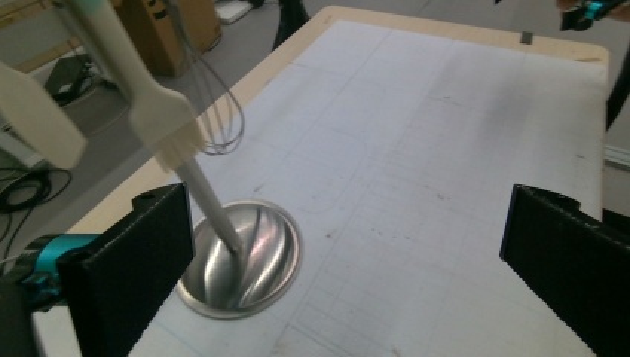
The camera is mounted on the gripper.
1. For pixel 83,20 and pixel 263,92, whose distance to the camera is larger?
pixel 263,92
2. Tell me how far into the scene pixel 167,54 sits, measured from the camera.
169.1cm
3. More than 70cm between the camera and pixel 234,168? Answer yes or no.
no
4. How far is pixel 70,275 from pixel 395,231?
34.6cm
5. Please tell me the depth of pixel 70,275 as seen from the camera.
5.5cm
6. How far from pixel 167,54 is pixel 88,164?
68.8cm
